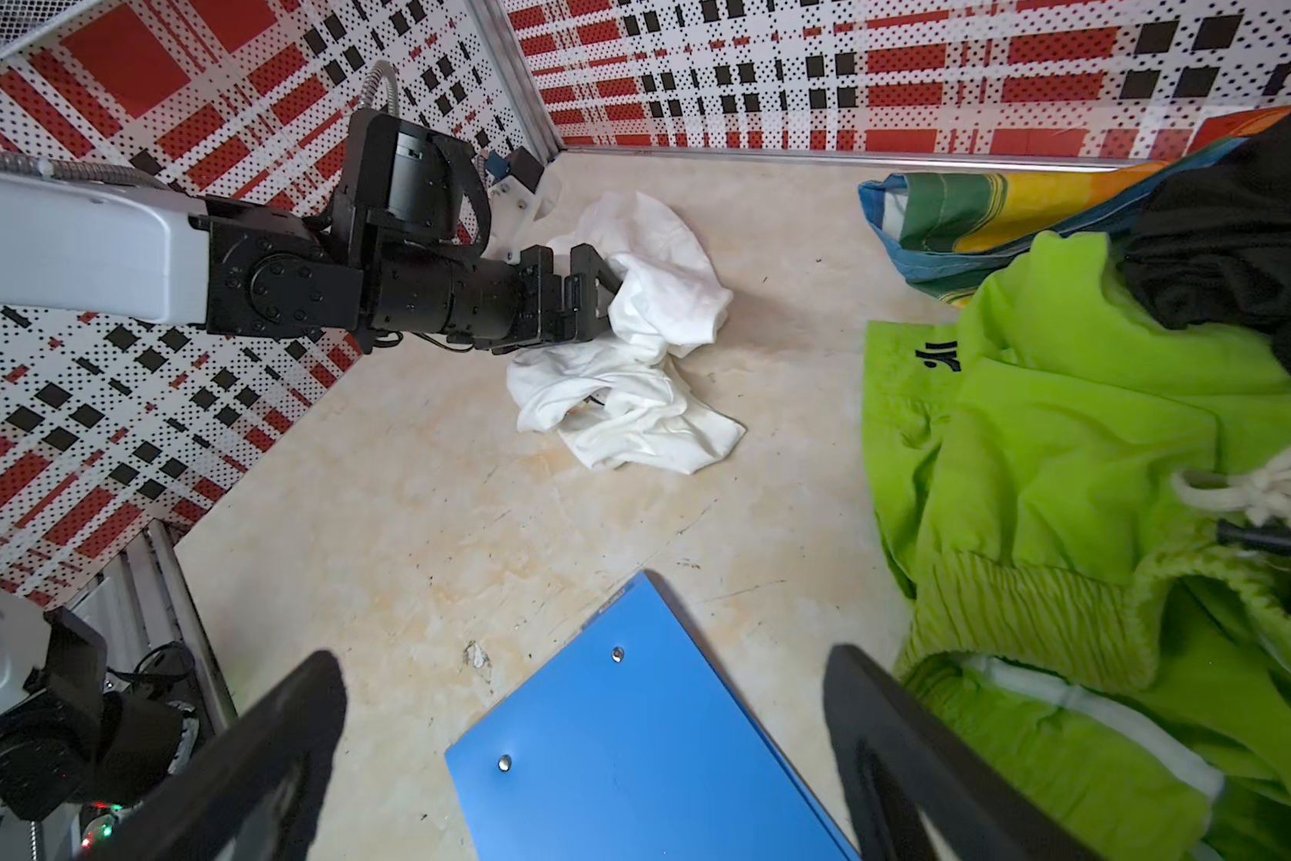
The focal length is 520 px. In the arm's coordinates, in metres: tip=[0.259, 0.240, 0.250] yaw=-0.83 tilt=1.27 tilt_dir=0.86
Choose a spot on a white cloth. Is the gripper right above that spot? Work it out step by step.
White cloth: at (654, 424)
Going straight down, the gripper lands at: (757, 835)
Error right in the image ≈ -0.021 m
Error up in the image ≈ 0.233 m
Image right, in the arm's axes = (cos(yaw), sin(yaw)) = (cos(-0.83), sin(-0.83)) = (0.675, -0.738)
Image up, in the arm's axes = (-sin(yaw), cos(yaw)) = (0.738, 0.675)
Move = error right × image right + error up × image up = -0.021 × (0.675, -0.738) + 0.233 × (0.738, 0.675) = (0.158, 0.173) m
Target = tip + move = (0.259, 0.240) + (0.158, 0.173) = (0.417, 0.413) m
Length of the move = √(0.158² + 0.173²) = 0.234 m
Lined up (within 0.02 m)? 0.234 ≥ 0.02, so no
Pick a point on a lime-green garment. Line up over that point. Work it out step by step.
Lime-green garment: at (1041, 411)
Going straight down, the gripper lands at: (757, 835)
Error right in the image ≈ 0.182 m
Error up in the image ≈ 0.140 m
Image right, in the arm's axes = (cos(yaw), sin(yaw)) = (cos(-0.83), sin(-0.83)) = (0.675, -0.738)
Image up, in the arm's axes = (-sin(yaw), cos(yaw)) = (0.738, 0.675)
Move = error right × image right + error up × image up = 0.182 × (0.675, -0.738) + 0.140 × (0.738, 0.675) = (0.226, -0.040) m
Target = tip + move = (0.259, 0.240) + (0.226, -0.040) = (0.485, 0.200) m
Length of the move = √(0.226² + (-0.040)²) = 0.230 m
Lined up before moving (within 0.02 m)? 0.230 ≥ 0.02, so no
